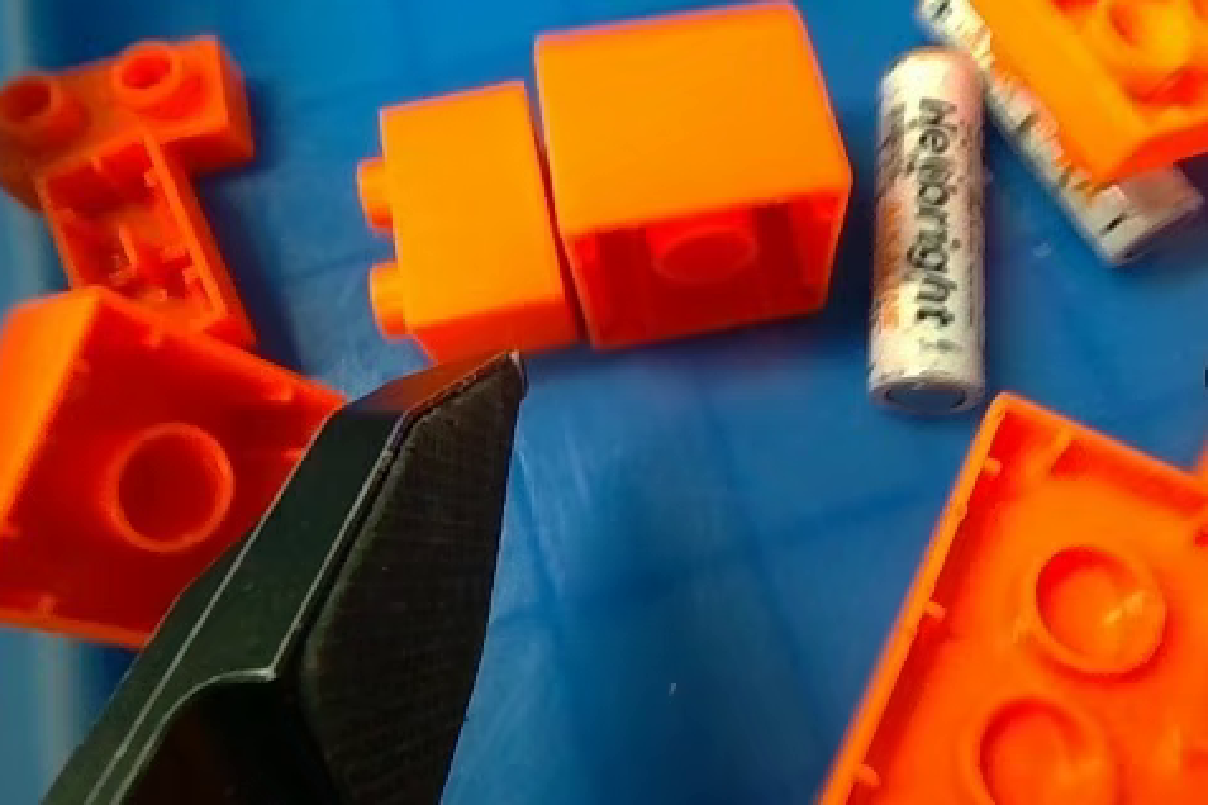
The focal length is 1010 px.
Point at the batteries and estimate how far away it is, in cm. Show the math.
Pixel: (930, 229)
Opposite edges: (874, 231), (983, 231)
Span in pixels = 983 - 874 = 109 px
Actual span ≈ 1.4 cm
Distance from the camera = focal length · actual span / span in pixels = 1010 · 1.4 / 109 = 13.0 cm
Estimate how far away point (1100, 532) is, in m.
0.106
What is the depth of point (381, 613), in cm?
6.7
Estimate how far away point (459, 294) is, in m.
0.117
